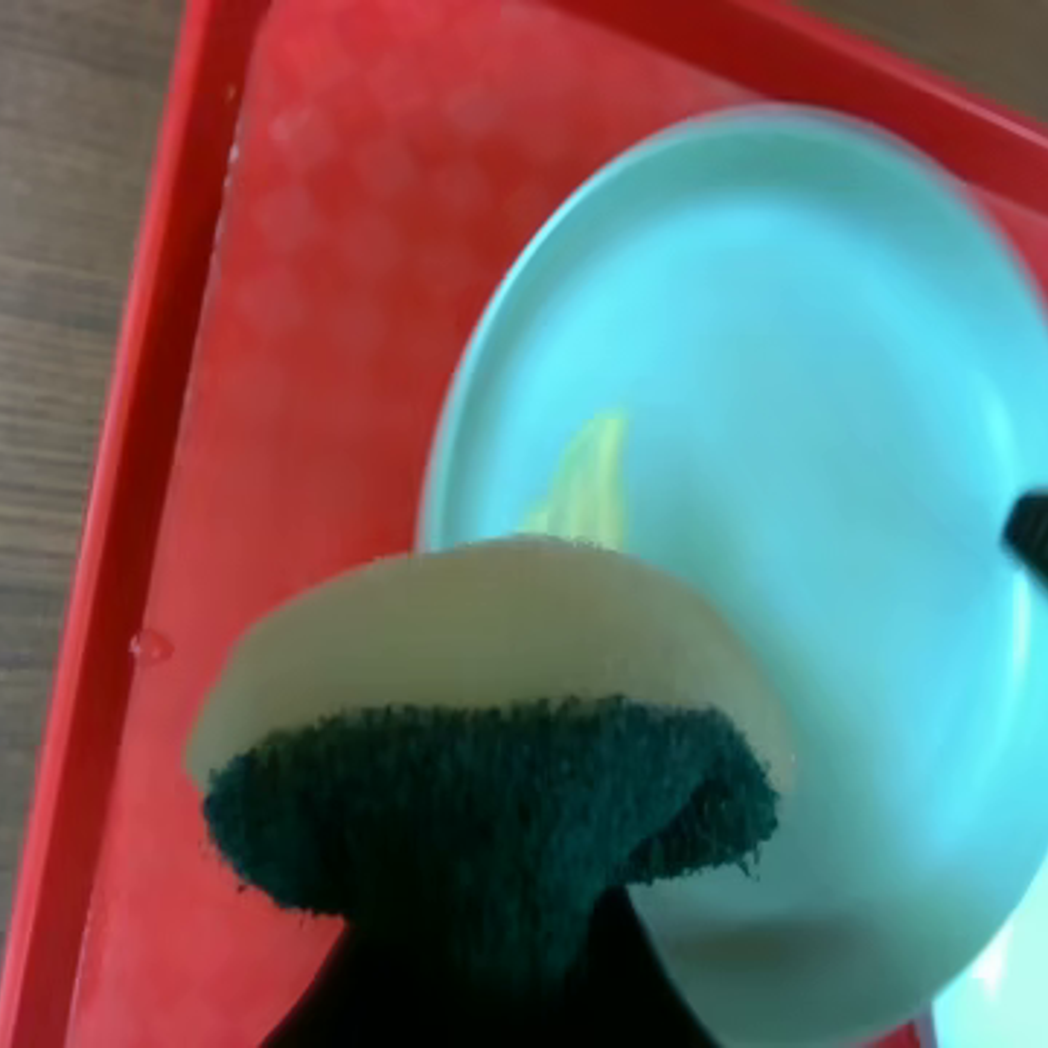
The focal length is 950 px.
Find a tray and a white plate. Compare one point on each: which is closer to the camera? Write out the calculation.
Tray: at (388, 126), depth ≈ 20.4 cm
White plate: at (769, 295), depth ≈ 22.7 cm
Comparison: 20.4 < 22.7
Closer to the camera: tray
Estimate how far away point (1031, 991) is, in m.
0.276
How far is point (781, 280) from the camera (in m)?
0.227
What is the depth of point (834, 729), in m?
0.240
